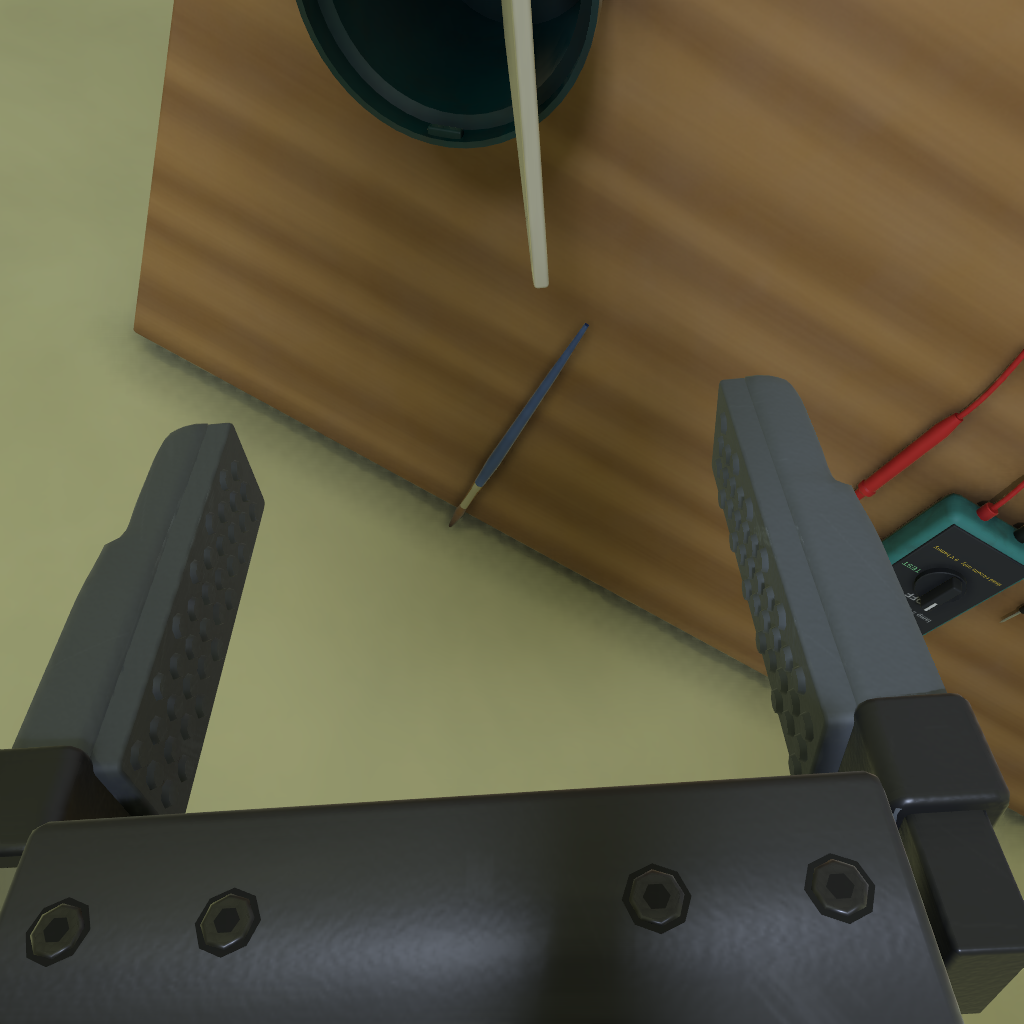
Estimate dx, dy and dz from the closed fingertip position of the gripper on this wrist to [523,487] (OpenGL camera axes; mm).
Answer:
(13, 8, -510)

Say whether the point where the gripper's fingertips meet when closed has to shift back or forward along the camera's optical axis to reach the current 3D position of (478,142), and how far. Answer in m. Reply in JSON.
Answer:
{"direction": "forward", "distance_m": 0.206}

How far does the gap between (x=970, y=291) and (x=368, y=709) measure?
1.404 feet

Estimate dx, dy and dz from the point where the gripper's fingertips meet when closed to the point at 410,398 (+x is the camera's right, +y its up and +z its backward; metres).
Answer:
(-0.066, 0.069, -0.479)

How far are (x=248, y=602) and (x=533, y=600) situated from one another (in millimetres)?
216

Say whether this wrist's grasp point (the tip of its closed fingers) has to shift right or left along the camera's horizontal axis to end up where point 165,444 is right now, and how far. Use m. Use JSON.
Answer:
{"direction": "left", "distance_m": 0.044}

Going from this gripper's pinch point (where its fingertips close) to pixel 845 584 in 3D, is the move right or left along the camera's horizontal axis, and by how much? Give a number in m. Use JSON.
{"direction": "right", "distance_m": 0.040}

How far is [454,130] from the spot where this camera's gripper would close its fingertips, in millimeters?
250

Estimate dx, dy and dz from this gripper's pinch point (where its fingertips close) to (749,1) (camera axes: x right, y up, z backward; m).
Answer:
(0.108, 0.212, -0.250)

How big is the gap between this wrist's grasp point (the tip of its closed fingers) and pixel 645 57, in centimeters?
35.1

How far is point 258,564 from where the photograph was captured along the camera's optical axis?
0.60 m

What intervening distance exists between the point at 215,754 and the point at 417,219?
337 millimetres

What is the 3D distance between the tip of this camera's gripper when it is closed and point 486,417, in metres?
0.47

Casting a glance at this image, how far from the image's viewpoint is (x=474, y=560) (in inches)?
26.71

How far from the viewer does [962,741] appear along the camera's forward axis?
78 mm

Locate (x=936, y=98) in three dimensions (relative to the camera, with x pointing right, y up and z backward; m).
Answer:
(0.187, 0.183, -0.386)

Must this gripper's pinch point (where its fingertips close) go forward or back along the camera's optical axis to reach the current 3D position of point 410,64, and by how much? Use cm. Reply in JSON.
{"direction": "forward", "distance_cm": 22.3}

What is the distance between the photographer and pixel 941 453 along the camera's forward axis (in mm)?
516

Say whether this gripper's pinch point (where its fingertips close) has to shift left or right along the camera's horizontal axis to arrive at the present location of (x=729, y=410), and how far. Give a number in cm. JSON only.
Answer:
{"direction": "right", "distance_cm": 3.4}

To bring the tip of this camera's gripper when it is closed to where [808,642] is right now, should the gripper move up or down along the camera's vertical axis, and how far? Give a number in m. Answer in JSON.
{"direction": "down", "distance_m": 0.024}
